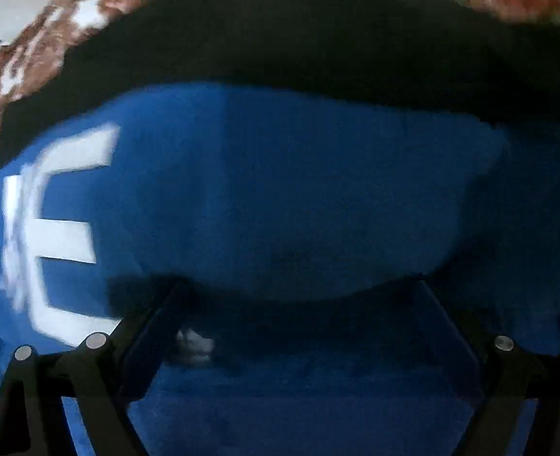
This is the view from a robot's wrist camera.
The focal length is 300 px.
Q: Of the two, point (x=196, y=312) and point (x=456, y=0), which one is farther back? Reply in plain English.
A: Comparing point (x=456, y=0) and point (x=196, y=312), the more distant object is point (x=456, y=0).
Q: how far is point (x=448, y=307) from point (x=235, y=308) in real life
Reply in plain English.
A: As the crow flies, point (x=235, y=308) to point (x=448, y=307) is 8.0 cm.
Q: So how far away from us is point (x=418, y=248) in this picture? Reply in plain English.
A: Point (x=418, y=248) is at a depth of 11.1 cm.
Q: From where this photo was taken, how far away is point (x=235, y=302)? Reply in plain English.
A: The distance between the lens and point (x=235, y=302) is 11.7 cm.
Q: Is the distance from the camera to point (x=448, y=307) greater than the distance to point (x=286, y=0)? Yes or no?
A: No
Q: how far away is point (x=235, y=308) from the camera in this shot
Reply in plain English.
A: Relative to the camera, point (x=235, y=308) sits at a depth of 11.7 cm.
